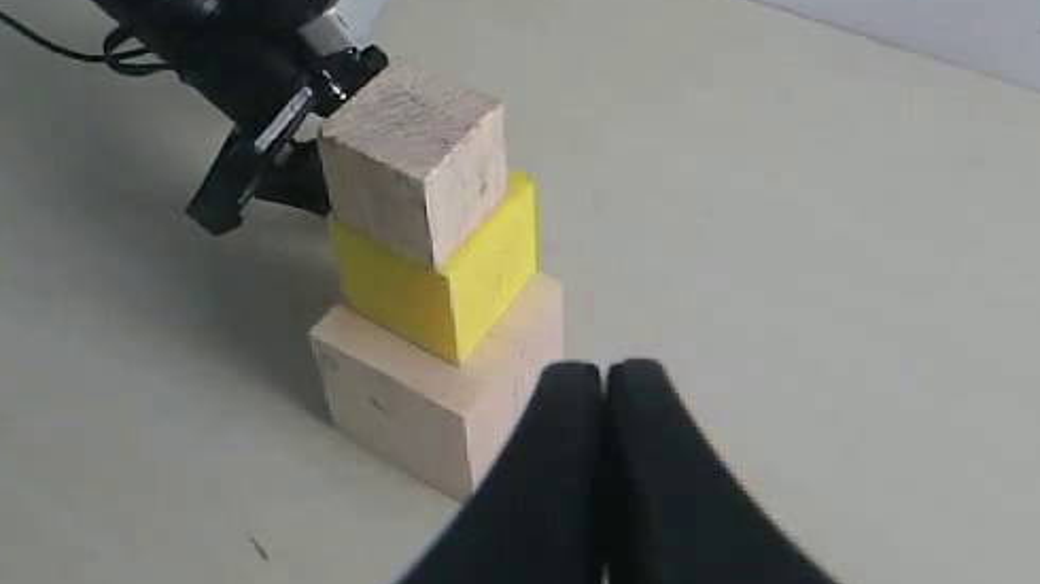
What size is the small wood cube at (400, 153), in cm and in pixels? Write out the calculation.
Real size ≈ 7.1 cm
Endpoints: (332, 119), (498, 201)
Apparent size = √((498 - 332)² + (201 - 119)²) = 185 px
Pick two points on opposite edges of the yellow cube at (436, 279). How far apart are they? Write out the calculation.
Real size ≈ 8.2 cm
Endpoints: (348, 303), (535, 254)
Apparent size = √((535 - 348)² + (303 - 254)²) = 193 px
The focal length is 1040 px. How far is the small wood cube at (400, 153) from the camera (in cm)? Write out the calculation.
Depth = focal length · real size / apparent size = 1040 · 7.1 / 185 = 39.9 cm
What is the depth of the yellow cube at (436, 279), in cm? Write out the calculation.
Depth = focal length · real size / apparent size = 1040 · 8.2 / 193 = 44.2 cm
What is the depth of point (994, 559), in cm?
46.2
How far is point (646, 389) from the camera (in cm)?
10.7
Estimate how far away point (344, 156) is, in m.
0.38
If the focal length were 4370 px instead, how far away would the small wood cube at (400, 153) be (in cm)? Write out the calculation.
Depth = focal length · real size / apparent size = 4370 · 7.1 / 185 = 167.7 cm
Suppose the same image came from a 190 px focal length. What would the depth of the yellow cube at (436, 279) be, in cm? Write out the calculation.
Depth = focal length · real size / apparent size = 190 · 8.2 / 193 = 8.1 cm
